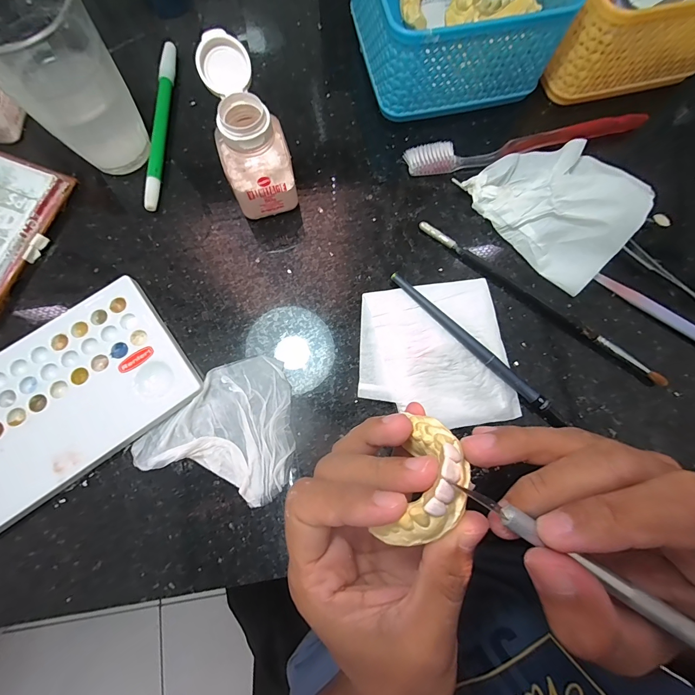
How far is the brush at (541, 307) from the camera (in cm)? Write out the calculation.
Edges: (418, 226), (665, 386)
Actual span parallel to the image plane ≈ 20.2 cm
Span in pixels = √((665 - 418)² + (386 - 226)²) = 294 px
Focal length ≈ 340 px
Distance = focal length × actual span / span in pixels = 340 × 20.2 / 294 = 23.4 cm
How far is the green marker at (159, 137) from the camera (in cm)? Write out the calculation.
Edges: (170, 41), (150, 211)
Actual span parallel to the image plane ≈ 12.9 cm
Span in pixels = √((170 - 150)² + (211 - 41)²) = 171 px
Distance = focal length × actual span / span in pixels = 340 × 12.9 / 171 = 25.6 cm
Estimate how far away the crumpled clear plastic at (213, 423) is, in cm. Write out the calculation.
Edges: (131, 447), (295, 447)
Actual span parallel to the image plane ≈ 10.2 cm
Span in pixels = 295 - 131 = 164 px
Distance = focal length × actual span / span in pixels = 340 × 10.2 / 164 = 21.1 cm
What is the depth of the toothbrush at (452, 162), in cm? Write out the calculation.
Edges: (403, 161), (642, 125)
Actual span parallel to the image plane ≈ 18.3 cm
Span in pixels = √((642 - 403)² + (161 - 125)²) = 242 px
Distance = focal length × actual span / span in pixels = 340 × 18.3 / 242 = 25.7 cm
